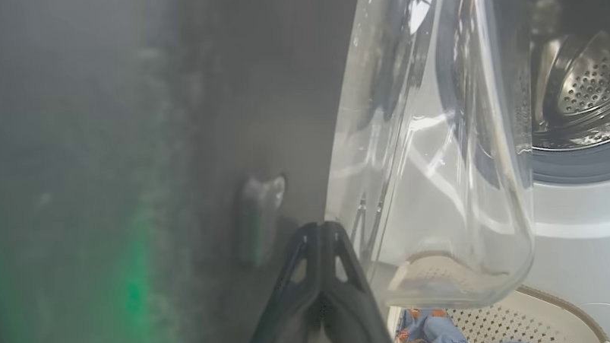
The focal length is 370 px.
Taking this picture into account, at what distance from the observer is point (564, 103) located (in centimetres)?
45.0

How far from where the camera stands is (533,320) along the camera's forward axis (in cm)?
53.6

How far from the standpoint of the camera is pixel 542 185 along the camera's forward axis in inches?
19.13

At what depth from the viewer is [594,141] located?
17.53 inches

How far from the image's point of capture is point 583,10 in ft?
1.285

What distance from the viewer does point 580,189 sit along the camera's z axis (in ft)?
1.540
